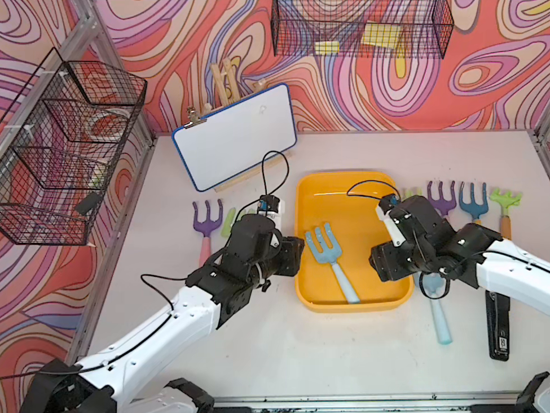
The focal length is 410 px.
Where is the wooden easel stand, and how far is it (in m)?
(224, 87), 0.928 m
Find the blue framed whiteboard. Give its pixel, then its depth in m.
(208, 147), 0.928 m
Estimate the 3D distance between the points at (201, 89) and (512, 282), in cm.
92.9
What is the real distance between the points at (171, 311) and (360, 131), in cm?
84.4
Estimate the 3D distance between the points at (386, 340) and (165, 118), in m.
0.869
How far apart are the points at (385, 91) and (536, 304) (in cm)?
76.4
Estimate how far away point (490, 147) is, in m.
1.212
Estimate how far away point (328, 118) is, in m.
1.231
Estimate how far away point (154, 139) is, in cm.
125.2
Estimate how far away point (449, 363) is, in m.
0.834
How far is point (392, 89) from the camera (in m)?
1.161
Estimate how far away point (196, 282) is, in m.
0.596
